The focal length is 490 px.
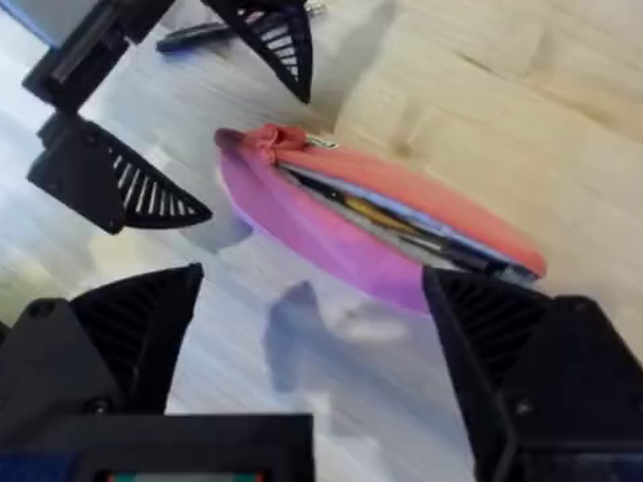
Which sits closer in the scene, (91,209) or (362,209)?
(91,209)

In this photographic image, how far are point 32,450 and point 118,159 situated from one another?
0.198 m

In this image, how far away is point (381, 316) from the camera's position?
0.368 meters

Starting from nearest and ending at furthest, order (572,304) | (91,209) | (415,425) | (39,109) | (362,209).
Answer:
(572,304) → (91,209) → (362,209) → (415,425) → (39,109)

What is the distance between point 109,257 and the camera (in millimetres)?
400

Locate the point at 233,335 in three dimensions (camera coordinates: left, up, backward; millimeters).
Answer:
(69, -74, -381)

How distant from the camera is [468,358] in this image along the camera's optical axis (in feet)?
0.450

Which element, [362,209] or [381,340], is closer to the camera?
[362,209]

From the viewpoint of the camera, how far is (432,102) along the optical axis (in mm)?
375

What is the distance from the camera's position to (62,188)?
0.789ft

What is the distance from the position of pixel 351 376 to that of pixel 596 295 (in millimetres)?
183

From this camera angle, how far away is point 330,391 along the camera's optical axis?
14.51 inches

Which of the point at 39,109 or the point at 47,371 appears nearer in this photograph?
the point at 47,371

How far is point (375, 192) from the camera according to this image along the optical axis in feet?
0.925

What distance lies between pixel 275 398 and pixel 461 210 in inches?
7.81

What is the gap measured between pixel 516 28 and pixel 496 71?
0.036m

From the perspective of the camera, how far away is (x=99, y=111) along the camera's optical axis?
41.2cm

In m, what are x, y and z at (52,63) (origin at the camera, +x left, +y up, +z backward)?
(0.118, 0.078, -0.211)

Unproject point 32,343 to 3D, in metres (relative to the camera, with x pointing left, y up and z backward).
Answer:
(0.075, -0.027, -0.126)

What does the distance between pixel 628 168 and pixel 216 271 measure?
31.3 cm

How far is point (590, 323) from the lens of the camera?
13.4 centimetres

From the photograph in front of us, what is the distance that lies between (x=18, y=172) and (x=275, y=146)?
0.884 feet

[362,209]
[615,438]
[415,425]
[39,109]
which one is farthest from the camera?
[39,109]
